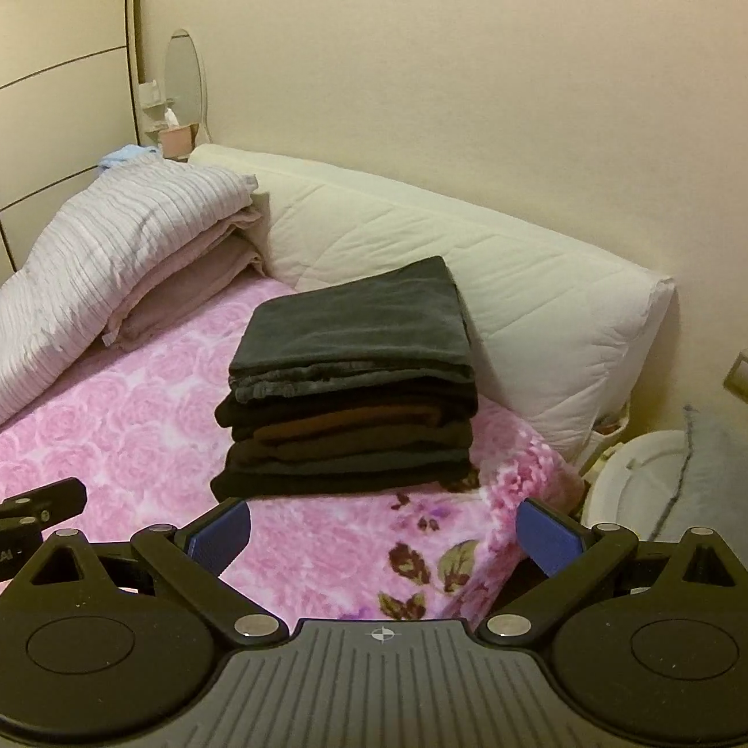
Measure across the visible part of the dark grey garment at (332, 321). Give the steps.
Actual span ≈ 29.6 cm
Opposite edges: (247, 327), (462, 312)
Span in the image = √((462 - 247)² + (327 - 312)²) = 216 px
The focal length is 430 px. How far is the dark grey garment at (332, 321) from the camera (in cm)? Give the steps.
Depth = focal length × actual span / span in the image = 430 × 29.6 / 216 = 58.9 cm
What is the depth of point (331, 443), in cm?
52.7
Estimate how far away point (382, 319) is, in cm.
55.4
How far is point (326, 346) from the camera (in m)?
0.510
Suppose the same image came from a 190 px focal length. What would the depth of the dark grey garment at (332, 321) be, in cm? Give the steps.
Depth = focal length × actual span / span in the image = 190 × 29.6 / 216 = 26.0 cm
